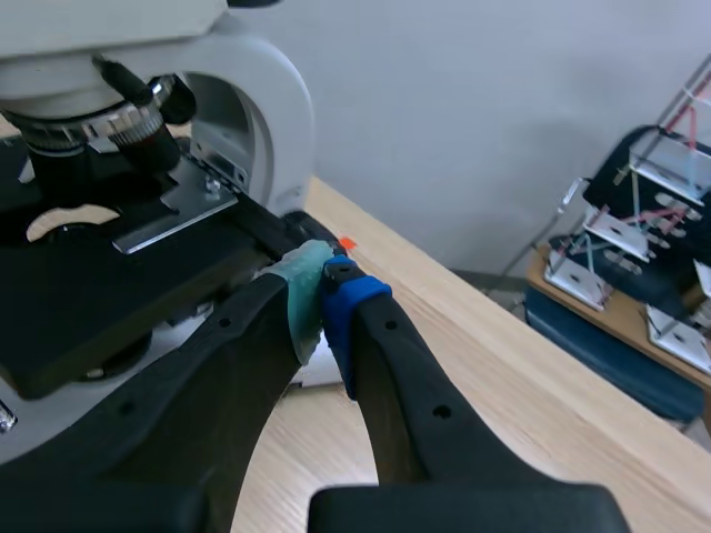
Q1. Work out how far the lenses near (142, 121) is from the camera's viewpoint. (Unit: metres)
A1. Roughly 0.170 m.

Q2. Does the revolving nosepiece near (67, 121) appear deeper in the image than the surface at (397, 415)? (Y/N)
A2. Y.

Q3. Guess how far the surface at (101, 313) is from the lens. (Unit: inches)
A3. Roughly 6.8 in.

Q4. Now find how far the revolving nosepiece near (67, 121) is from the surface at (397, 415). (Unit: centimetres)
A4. Roughly 15.9 cm.

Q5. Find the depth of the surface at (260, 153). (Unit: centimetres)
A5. Roughly 25.1 cm.

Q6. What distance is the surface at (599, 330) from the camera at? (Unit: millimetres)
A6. Roughly 1056 mm.

